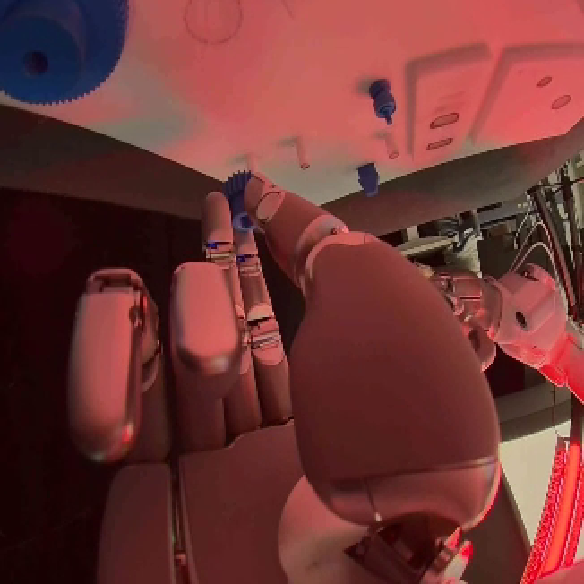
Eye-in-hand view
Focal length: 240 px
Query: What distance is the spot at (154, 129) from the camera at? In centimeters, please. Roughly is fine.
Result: approx. 12 cm
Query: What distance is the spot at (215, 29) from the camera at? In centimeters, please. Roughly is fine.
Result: approx. 7 cm
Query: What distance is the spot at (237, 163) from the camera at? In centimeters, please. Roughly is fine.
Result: approx. 18 cm
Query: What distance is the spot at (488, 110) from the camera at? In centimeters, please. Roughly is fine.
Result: approx. 13 cm
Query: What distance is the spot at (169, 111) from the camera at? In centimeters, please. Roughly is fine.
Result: approx. 11 cm
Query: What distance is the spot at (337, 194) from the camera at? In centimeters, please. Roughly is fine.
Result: approx. 28 cm
